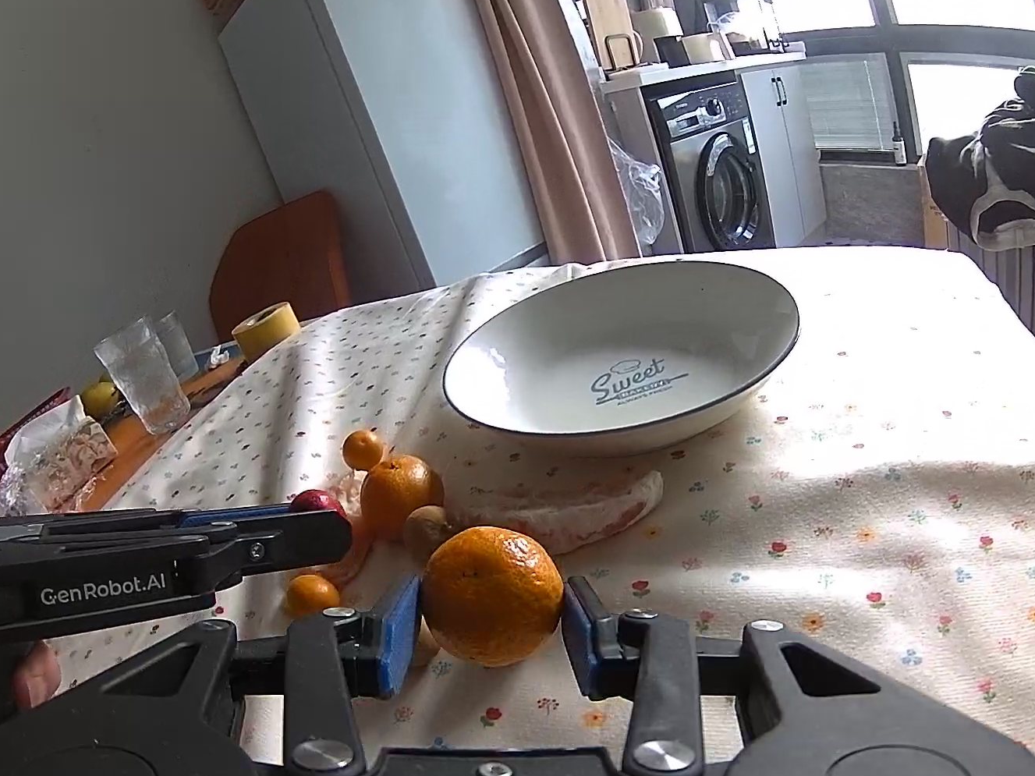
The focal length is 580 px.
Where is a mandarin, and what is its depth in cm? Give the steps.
Position in the image: (494, 594)
Endpoints: (471, 661), (510, 530)
Apparent size = √((510 - 471)² + (661 - 530)²) = 137 px
Actual size ≈ 3.3 cm
Distance from the camera = focal length · actual size / apparent size = 580 · 3.3 / 137 = 14.0 cm
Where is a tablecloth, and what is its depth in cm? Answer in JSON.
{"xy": [868, 542], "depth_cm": 18.6}
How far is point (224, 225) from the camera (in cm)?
129.0
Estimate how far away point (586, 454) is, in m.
0.267
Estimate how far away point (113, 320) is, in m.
1.150
